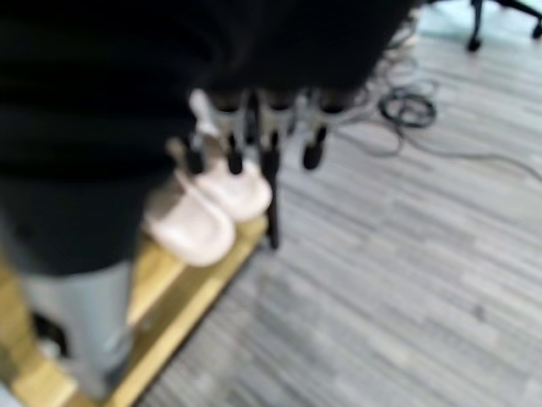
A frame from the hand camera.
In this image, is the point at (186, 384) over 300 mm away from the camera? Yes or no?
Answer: Yes
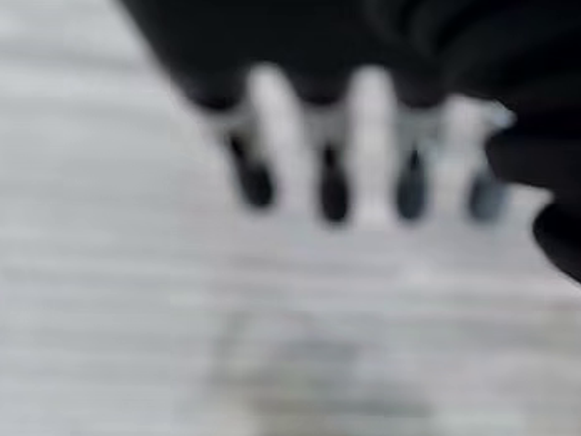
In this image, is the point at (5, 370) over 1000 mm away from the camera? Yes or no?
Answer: No
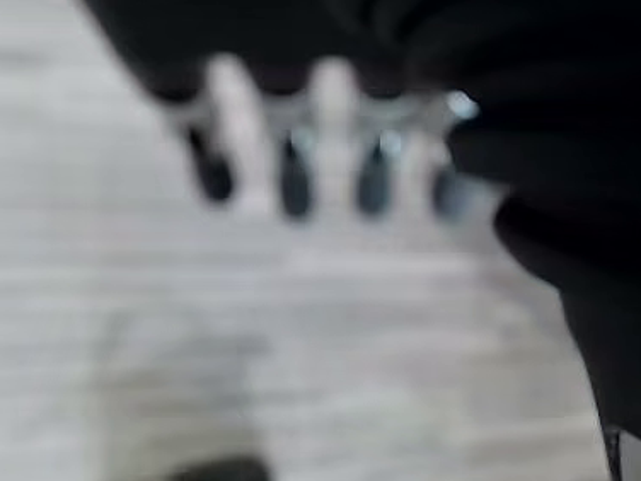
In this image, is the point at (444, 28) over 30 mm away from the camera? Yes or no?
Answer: Yes
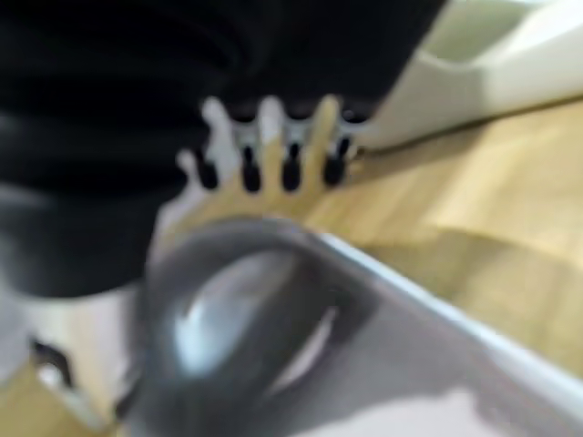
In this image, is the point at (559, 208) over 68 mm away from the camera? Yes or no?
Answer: Yes
